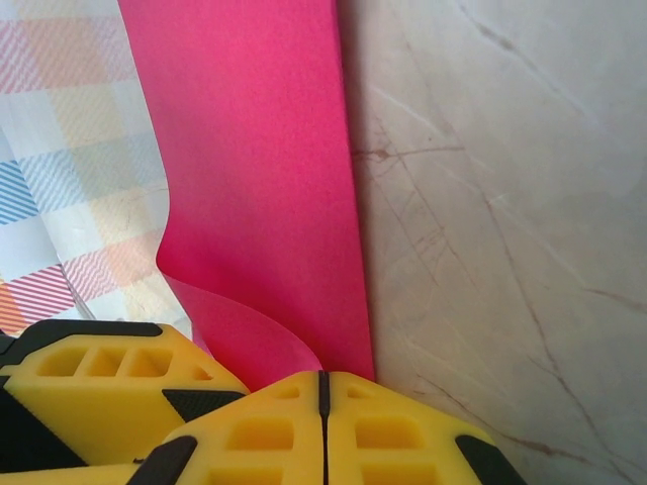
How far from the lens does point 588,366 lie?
53 millimetres

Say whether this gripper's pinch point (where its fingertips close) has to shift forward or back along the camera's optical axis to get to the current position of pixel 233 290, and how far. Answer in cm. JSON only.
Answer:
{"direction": "forward", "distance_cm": 3.1}

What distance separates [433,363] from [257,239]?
51 millimetres

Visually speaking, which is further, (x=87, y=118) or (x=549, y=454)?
(x=87, y=118)

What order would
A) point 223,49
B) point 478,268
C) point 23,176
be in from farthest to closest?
point 23,176 > point 223,49 > point 478,268

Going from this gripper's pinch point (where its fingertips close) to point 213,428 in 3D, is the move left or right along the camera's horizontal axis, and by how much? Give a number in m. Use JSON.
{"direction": "left", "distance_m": 0.019}

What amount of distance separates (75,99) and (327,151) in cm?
18.0

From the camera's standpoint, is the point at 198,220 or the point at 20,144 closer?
the point at 198,220

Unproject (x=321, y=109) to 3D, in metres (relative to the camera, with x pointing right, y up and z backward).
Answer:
(0.001, 0.023, -0.069)

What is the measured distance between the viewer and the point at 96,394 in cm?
10.1

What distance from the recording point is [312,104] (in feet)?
0.230

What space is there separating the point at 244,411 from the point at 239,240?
0.165ft

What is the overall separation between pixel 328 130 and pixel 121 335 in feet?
0.294

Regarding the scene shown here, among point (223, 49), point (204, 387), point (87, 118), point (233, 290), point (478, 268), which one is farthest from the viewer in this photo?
point (87, 118)

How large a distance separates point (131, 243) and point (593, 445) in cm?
21.5

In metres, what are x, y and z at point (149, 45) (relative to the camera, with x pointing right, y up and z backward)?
(-0.047, 0.055, -0.109)

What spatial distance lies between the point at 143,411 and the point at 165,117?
0.275 ft

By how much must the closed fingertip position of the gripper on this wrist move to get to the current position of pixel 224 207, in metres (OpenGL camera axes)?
(-0.027, 0.045, -0.016)

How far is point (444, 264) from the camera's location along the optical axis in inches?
2.53

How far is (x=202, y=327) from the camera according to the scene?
13.4cm

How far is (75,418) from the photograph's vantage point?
4.16 inches

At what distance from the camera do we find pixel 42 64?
0.217 meters

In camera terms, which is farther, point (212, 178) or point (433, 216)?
point (212, 178)

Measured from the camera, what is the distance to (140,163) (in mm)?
157

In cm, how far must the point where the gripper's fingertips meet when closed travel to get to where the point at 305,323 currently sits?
1.7

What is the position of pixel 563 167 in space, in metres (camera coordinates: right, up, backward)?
(0.029, 0.009, -0.046)

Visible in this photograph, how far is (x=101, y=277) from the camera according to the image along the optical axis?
13.58 inches
